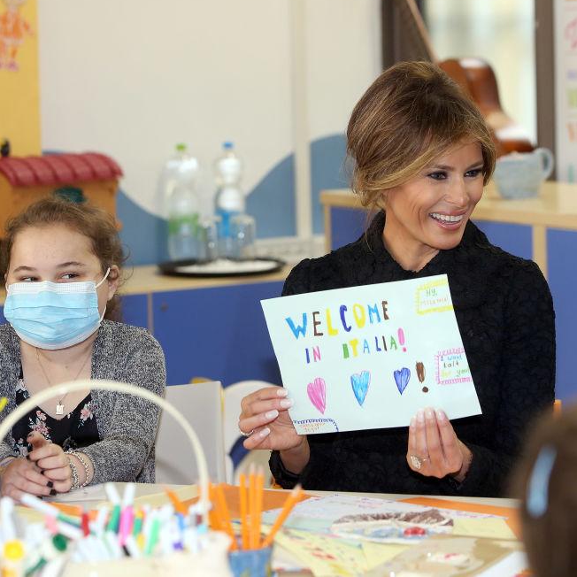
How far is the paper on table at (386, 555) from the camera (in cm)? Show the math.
Edges: (366, 543), (410, 545)
Actual size parallel to the image plane ~ 7.2 cm
Apparent size = sqrt((410 - 366)**2 + (545 - 543)**2) = 44 px
Focal length ~ 2190 px
Distance = focal length * actual size / apparent size = 2190 * 7.2 / 44 = 358.4 cm
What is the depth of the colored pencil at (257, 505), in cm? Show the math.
Edges: (257, 471), (255, 548)
Actual size parallel to the image plane ~ 11.2 cm
Apparent size = sqrt((257 - 255)**2 + (548 - 471)**2) = 77 px
Distance = focal length * actual size / apparent size = 2190 * 11.2 / 77 = 318.5 cm
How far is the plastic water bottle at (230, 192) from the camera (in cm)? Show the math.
Edges: (225, 142), (232, 257)
Actual size parallel to the image plane ~ 33.9 cm
Apparent size = sqrt((232 - 225)**2 + (257 - 142)**2) = 115 px
Distance = focal length * actual size / apparent size = 2190 * 33.9 / 115 = 645.6 cm
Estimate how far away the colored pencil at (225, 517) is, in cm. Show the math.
Edges: (215, 485), (231, 549)
Actual size parallel to the image plane ~ 9.7 cm
Apparent size = sqrt((231 - 215)**2 + (549 - 485)**2) = 66 px
Distance = focal length * actual size / apparent size = 2190 * 9.7 / 66 = 321.9 cm
